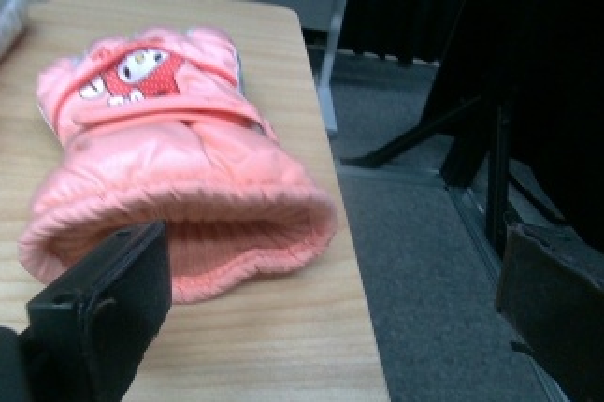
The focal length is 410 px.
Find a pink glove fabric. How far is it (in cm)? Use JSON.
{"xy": [176, 159], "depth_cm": 12.2}
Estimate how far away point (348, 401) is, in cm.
12.9
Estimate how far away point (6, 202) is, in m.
0.17
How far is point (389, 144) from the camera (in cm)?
128.4
